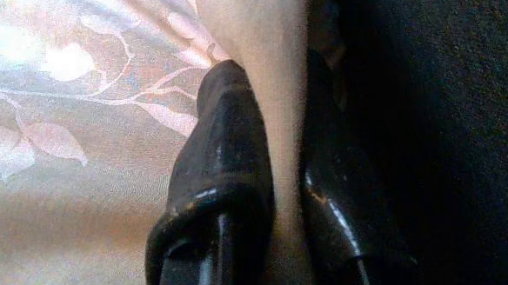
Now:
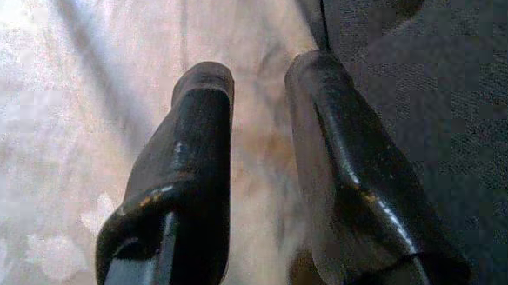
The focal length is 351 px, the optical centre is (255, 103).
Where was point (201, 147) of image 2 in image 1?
on the gripper
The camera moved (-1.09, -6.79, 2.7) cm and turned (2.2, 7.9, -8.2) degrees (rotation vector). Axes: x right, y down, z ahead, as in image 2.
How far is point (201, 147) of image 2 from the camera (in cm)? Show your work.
Same point in image 1: it moves with the camera, so can't triangulate
Depth by eye ~ 6.2 cm
